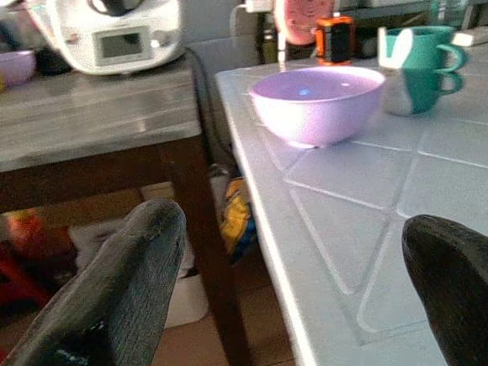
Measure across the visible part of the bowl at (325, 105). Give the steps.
Physical size: about 12.4 cm
Edge pixels: (257, 113), (379, 99)
Size in the image = sqrt((379 - 257)^2 + (113 - 99)^2) = 123 px
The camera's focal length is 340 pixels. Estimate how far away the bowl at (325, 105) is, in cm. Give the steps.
Depth = focal length * physical size / size in the image = 340 * 12.4 / 123 = 34.3 cm
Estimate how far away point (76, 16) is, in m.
0.783
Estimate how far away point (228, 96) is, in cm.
60.4
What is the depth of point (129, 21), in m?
0.784
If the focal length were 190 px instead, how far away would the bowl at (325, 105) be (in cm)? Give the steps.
Depth = focal length * physical size / size in the image = 190 * 12.4 / 123 = 19.2 cm
